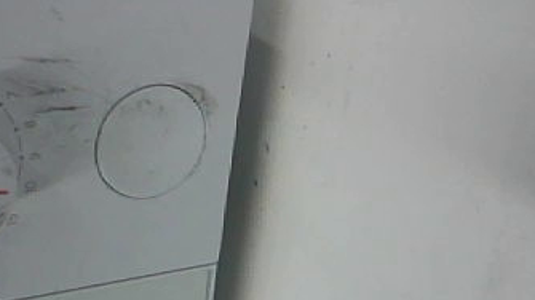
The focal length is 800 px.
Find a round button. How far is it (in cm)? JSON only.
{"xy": [152, 141], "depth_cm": 23.1}
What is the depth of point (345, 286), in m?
0.233
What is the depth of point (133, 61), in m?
0.217
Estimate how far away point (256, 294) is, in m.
0.278
